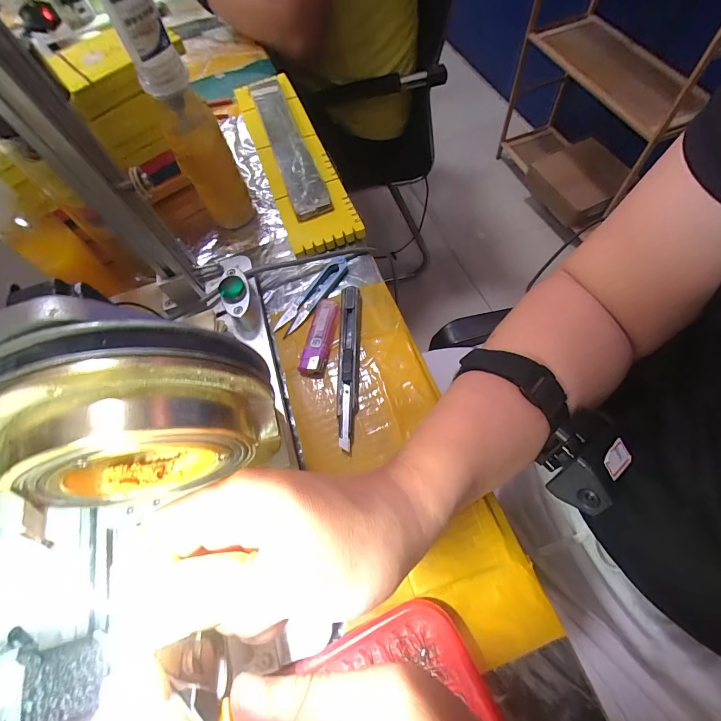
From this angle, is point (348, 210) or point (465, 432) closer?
point (465, 432)

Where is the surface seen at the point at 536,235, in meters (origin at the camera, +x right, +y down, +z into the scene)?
(0.655, -0.464, 1.360)

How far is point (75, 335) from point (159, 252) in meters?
0.210

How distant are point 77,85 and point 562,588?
2.225ft

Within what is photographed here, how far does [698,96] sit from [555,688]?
1.220 metres

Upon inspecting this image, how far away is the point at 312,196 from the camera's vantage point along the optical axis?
1.375 ft

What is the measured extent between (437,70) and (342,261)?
2.068ft

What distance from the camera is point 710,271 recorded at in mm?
213

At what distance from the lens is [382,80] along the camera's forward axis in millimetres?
755

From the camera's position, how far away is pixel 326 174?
445 millimetres

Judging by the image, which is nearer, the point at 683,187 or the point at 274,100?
the point at 683,187

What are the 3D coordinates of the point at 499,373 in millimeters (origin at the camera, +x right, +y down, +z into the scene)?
(90, 8, 236)

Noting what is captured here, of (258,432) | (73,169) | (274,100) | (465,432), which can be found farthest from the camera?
(274,100)

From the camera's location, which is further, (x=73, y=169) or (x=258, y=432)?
(x=73, y=169)

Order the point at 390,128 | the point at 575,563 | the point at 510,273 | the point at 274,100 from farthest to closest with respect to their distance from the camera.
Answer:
the point at 510,273 → the point at 390,128 → the point at 274,100 → the point at 575,563

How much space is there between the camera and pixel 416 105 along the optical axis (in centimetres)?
82.4

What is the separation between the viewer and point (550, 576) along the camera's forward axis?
1.240 ft

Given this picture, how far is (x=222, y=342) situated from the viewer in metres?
0.160

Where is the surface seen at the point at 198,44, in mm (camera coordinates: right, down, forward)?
(-306, -597, 689)

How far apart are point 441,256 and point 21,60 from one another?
47.76 inches

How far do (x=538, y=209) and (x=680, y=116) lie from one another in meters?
0.462

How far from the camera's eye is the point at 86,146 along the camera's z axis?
0.241 m

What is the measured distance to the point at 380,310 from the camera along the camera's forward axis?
364 mm
